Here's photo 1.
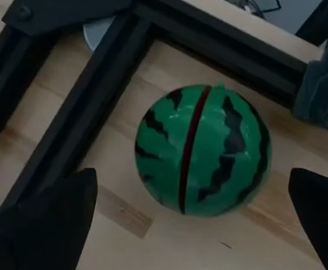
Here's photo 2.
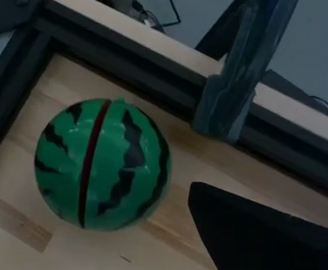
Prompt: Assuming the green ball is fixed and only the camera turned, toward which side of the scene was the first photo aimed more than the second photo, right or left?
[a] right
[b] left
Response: b

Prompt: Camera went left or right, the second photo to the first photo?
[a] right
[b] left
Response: b

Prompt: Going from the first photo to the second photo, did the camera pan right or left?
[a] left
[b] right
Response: b

